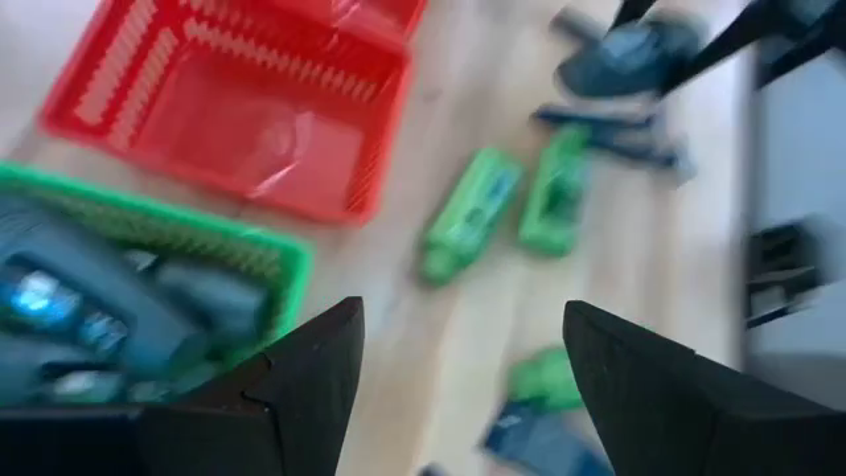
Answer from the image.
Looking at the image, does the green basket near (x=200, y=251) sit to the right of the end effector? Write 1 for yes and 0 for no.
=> 0
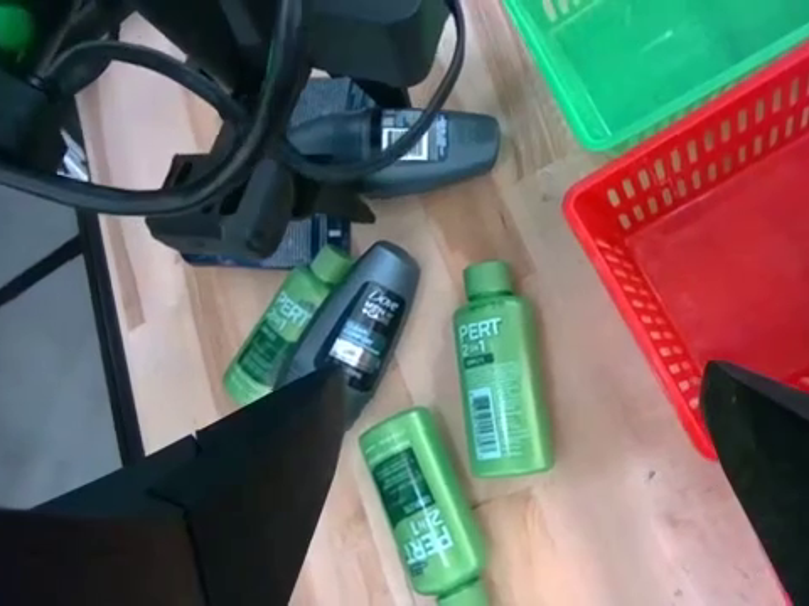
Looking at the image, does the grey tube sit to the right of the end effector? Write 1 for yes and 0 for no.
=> 0
